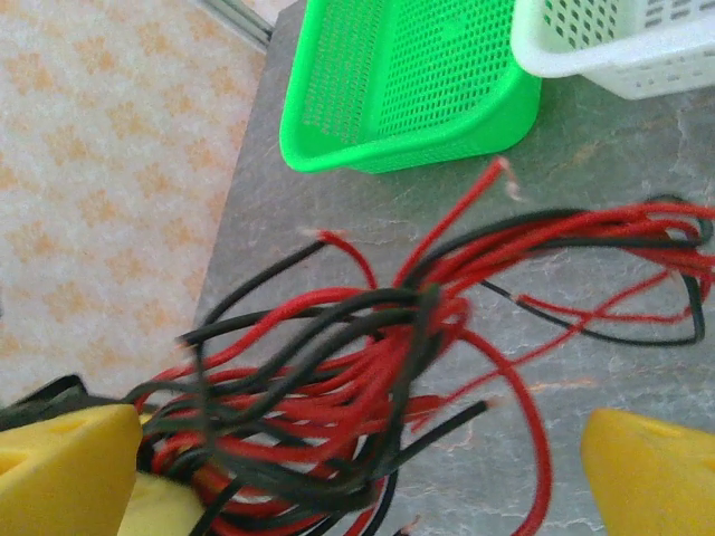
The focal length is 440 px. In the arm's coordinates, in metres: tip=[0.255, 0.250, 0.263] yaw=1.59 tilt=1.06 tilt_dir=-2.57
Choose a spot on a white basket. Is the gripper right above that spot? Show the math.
White basket: at (641, 49)
Where the gripper would land: (643, 435)
Gap right in the image ≈ 0.061 m
Gap up in the image ≈ 0.177 m
Image right, in the arm's axes = (cos(yaw), sin(yaw)) = (cos(1.59), sin(1.59)) = (-0.019, 1.000)
Image up, in the arm's axes = (-sin(yaw), cos(yaw)) = (-1.000, -0.019)
Move = gap right × image right + gap up × image up = 0.061 × (-0.019, 1.000) + 0.177 × (-1.000, -0.019) = (-0.178, 0.058) m
Goal = tip + move = (0.255, 0.250) + (-0.178, 0.058) = (0.077, 0.308) m
Distance to move = √((-0.178)² + 0.058²) = 0.187 m
Lined up (within 0.02 m)? 0.187 ≥ 0.02, so no
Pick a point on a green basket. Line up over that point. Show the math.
Green basket: at (403, 84)
Where the gripper would land: (643, 435)
Gap right in the image ≈ -0.149 m
Gap up in the image ≈ 0.359 m
Image right, in the arm's axes = (cos(yaw), sin(yaw)) = (cos(1.59), sin(1.59)) = (-0.019, 1.000)
Image up, in the arm's axes = (-sin(yaw), cos(yaw)) = (-1.000, -0.019)
Move = gap right × image right + gap up × image up = -0.149 × (-0.019, 1.000) + 0.359 × (-1.000, -0.019) = (-0.356, -0.156) m
Goal = tip + move = (0.255, 0.250) + (-0.356, -0.156) = (-0.101, 0.094) m
Distance to move = √((-0.356)² + (-0.156)²) = 0.389 m
Lined up already (within 0.02 m)? 0.389 ≥ 0.02, so no
